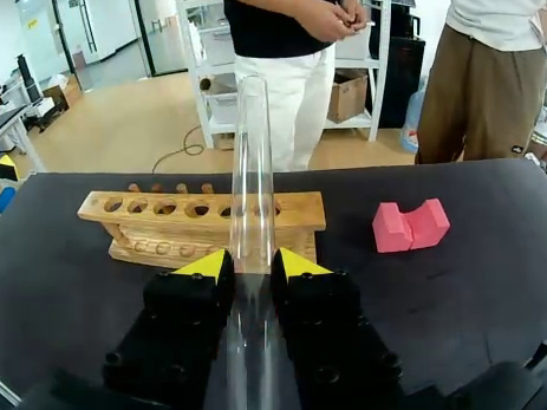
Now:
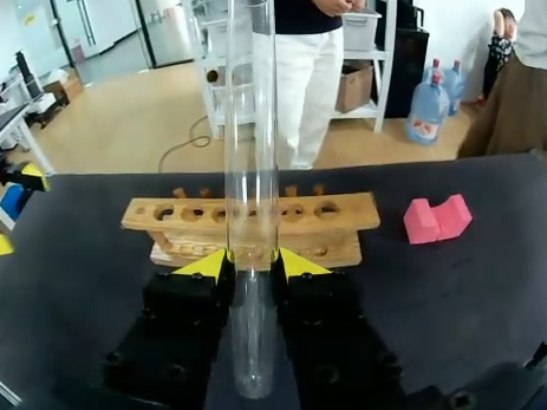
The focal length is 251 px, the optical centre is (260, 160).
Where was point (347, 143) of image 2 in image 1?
[340, 153]
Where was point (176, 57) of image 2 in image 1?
[176, 66]
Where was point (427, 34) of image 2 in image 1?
[423, 43]
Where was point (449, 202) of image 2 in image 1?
[424, 207]
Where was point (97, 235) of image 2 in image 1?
[69, 229]
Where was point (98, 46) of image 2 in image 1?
[99, 53]
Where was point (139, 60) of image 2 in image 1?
[139, 68]
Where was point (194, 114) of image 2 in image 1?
[188, 122]
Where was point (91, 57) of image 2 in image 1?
[92, 63]
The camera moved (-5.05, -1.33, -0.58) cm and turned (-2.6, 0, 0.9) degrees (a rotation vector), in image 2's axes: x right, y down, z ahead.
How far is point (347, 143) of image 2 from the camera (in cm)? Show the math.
Same point in image 1: (340, 153)
Lens distortion: small
Without the rotation = (340, 153) rotated by (2.6, 0, -0.9) degrees = (340, 140)
Parallax in x = 340 - 347 = -7 px, too small to triangulate
Depth by eye ≈ 156.1 cm
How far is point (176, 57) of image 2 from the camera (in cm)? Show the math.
Same point in image 1: (176, 66)
Lens distortion: too large to triangulate
Depth by eye ≈ 311.6 cm
